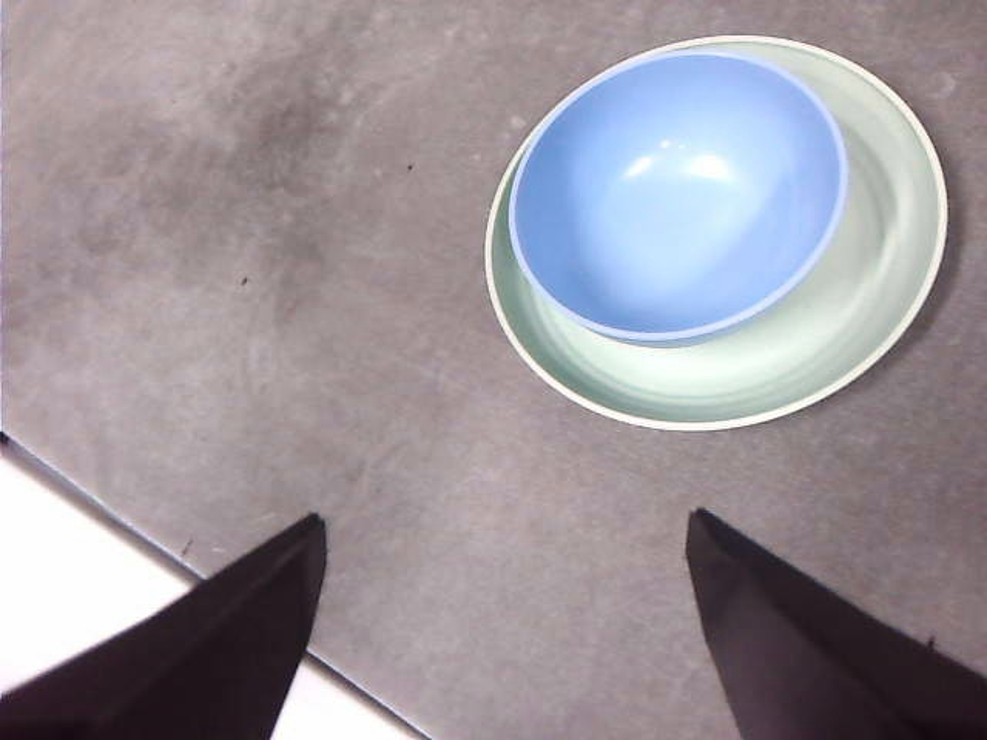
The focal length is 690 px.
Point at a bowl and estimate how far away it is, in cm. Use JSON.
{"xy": [679, 191], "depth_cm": 35.5}
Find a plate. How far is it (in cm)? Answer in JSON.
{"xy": [864, 309], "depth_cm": 29.8}
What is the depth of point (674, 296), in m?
0.332
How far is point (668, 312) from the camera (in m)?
0.329
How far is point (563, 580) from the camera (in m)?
0.305
